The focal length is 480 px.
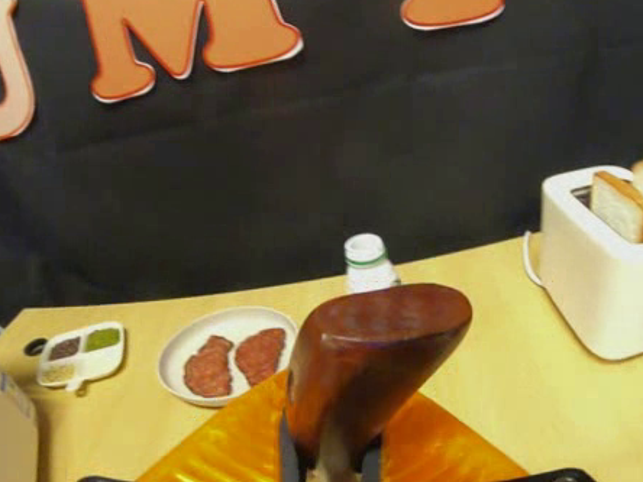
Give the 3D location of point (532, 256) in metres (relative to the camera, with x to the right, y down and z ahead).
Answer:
(0.312, 0.037, 0.646)

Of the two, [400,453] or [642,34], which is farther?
[642,34]

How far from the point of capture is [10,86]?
669mm

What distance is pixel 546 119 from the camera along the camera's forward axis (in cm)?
66.8

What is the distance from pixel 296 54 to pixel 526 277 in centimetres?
49.6

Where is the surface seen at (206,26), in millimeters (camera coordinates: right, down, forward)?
(-176, -359, 614)

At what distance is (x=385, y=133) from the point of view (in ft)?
2.294

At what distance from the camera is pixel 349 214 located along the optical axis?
2.572 feet

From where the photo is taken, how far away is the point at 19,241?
0.866 meters

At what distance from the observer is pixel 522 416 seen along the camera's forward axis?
1.308 ft

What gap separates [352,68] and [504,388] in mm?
530

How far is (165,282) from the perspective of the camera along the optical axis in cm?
89.4

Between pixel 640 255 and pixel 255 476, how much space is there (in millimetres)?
371

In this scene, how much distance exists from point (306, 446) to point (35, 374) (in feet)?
2.475

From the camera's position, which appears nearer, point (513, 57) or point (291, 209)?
point (513, 57)

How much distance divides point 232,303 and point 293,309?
12.4 cm

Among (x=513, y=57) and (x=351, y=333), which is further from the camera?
(x=513, y=57)

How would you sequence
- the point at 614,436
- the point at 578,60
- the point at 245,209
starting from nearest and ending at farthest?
the point at 614,436 < the point at 578,60 < the point at 245,209

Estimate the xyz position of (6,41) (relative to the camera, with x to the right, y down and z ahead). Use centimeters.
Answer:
(-57.3, -37.5, 62.0)

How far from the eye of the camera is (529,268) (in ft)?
2.001

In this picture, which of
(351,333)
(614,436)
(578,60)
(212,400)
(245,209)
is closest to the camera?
(351,333)

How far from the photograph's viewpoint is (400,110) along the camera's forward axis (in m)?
0.676

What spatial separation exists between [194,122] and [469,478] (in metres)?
0.715
